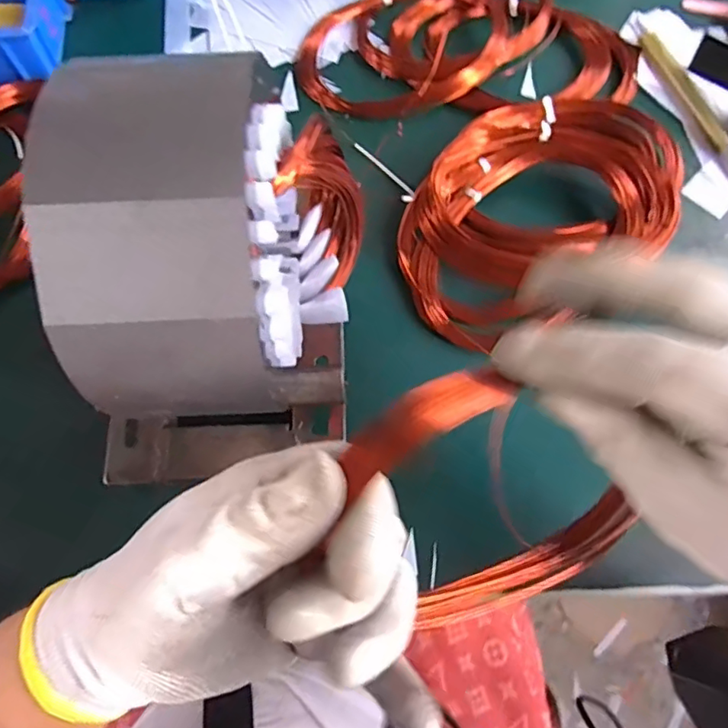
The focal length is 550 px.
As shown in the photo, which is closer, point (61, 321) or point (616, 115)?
point (61, 321)

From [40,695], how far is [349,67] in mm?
434

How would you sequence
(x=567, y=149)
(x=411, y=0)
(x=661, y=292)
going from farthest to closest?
(x=411, y=0) > (x=567, y=149) > (x=661, y=292)

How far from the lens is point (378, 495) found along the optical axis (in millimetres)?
171

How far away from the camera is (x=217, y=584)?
169 millimetres

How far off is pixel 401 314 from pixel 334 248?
0.073m

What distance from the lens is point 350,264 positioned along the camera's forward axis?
298mm

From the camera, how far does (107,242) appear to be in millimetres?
177

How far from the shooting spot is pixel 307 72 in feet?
1.393

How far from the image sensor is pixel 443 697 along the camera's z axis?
1.435 ft

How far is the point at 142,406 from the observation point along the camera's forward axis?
231 mm

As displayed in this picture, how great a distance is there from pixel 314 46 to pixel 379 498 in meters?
0.386

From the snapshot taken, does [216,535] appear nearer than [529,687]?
Yes

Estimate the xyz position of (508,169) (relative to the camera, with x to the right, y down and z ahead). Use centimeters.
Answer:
(9.6, -13.0, 36.5)

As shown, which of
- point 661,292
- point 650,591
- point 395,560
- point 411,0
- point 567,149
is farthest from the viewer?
point 411,0

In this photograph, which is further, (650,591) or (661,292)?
(650,591)

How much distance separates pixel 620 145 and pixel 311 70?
0.775 feet

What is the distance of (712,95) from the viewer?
0.410 metres

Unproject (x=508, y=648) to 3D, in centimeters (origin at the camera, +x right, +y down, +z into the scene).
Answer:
(11.8, 23.0, 46.3)

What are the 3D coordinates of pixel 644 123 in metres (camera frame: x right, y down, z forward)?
(0.195, -0.168, 0.379)

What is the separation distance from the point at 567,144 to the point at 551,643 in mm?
925

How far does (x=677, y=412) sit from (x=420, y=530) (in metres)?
0.196

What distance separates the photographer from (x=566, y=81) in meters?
0.422
